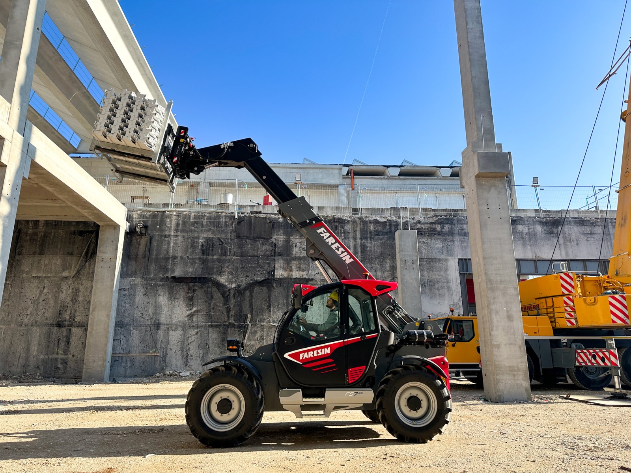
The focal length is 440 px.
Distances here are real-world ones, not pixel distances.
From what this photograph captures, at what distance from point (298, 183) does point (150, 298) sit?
29.9 feet

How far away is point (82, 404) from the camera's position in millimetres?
9930

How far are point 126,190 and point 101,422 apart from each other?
16221 mm

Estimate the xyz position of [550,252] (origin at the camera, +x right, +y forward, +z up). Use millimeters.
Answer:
(9941, 18516, -676)

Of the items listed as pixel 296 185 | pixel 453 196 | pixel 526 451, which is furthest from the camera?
pixel 453 196

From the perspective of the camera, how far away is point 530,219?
18656 mm

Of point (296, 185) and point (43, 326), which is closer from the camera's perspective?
point (43, 326)

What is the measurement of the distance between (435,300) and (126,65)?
48.4 feet

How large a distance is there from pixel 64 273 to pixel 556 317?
1719 centimetres

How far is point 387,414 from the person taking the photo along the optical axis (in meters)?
5.72

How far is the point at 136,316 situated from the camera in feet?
55.0

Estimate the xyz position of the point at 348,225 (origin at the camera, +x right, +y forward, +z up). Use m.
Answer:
(1.41, 18.50, 0.46)

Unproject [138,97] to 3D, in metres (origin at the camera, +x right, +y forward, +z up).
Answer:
(-4.65, 11.47, 3.64)

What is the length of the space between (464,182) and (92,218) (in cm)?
1281

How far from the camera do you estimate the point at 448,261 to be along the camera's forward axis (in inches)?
714

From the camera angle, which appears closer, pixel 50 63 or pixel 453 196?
pixel 50 63

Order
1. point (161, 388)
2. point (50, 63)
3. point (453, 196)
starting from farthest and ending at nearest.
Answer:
point (453, 196), point (50, 63), point (161, 388)

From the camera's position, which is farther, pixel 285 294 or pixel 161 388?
pixel 285 294

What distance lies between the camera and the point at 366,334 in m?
6.14

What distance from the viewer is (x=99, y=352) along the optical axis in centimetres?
1545

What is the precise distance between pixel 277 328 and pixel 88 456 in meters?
2.69

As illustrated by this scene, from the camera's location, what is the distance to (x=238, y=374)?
5.71 m

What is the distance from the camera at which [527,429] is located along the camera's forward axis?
6613 mm
